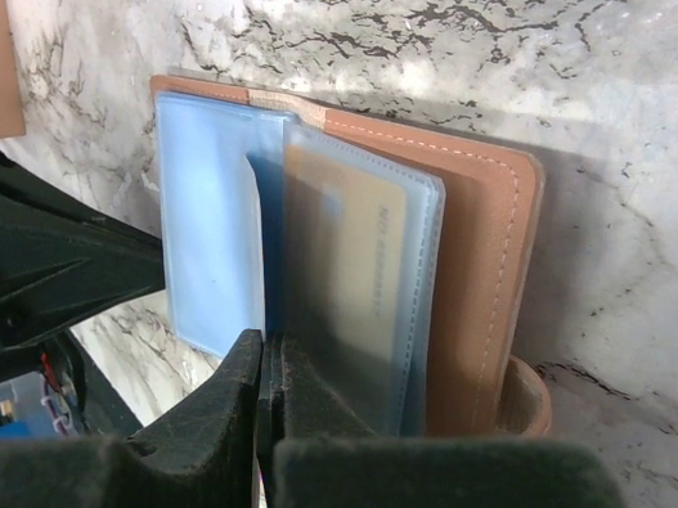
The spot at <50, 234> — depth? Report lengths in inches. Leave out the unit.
7.8
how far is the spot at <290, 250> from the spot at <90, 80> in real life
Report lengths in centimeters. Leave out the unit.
16.9
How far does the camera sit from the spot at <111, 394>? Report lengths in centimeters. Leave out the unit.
38.5
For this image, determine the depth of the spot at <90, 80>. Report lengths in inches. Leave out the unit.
10.4
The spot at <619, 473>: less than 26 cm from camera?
Yes
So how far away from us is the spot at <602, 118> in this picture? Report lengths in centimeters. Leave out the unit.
10.1
